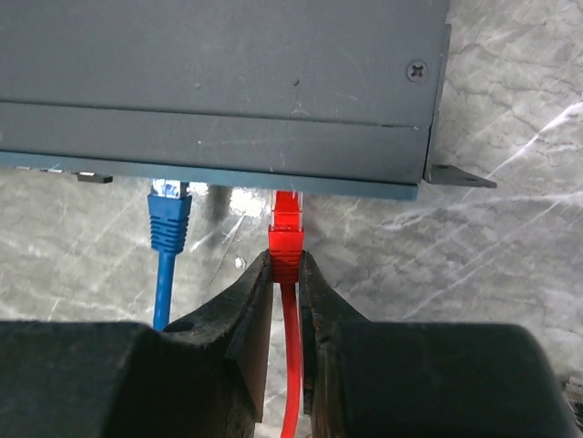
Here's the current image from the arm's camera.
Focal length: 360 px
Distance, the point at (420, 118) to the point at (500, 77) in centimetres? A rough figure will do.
Close to 6 cm.
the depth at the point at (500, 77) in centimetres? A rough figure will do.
Somewhere near 13 cm.
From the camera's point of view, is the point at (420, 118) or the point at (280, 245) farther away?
The point at (280, 245) is deeper.
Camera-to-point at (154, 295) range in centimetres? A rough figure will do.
About 17 cm.
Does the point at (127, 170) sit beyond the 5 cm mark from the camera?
yep
